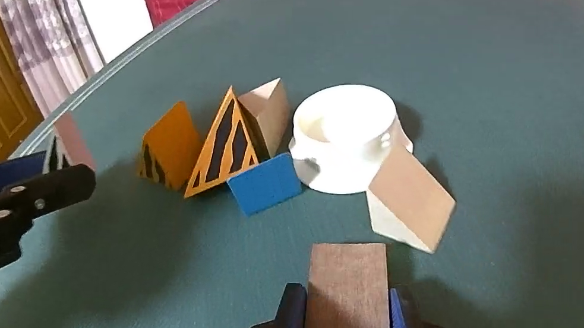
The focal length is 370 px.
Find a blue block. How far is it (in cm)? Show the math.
Location: (265, 183)
Edge pixels: (235, 199), (295, 172)
Apparent size = sqrt((295 - 235)^2 + (199 - 172)^2) = 66 px
True size: about 3.0 cm
Distance = focal length * true size / apparent size = 370 * 3.0 / 66 = 16.8 cm
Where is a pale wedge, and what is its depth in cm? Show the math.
Location: (410, 207)
Edge pixels: (392, 238), (426, 169)
Apparent size = sqrt((426 - 392)^2 + (238 - 169)^2) = 77 px
True size: about 3.3 cm
Distance = focal length * true size / apparent size = 370 * 3.3 / 77 = 15.9 cm
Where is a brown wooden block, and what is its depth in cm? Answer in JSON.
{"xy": [349, 325], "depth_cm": 11.1}
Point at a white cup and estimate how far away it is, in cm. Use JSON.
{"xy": [347, 139], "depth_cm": 16.2}
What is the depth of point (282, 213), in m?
0.17
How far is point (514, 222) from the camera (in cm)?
14.8
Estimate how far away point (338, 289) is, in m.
0.12
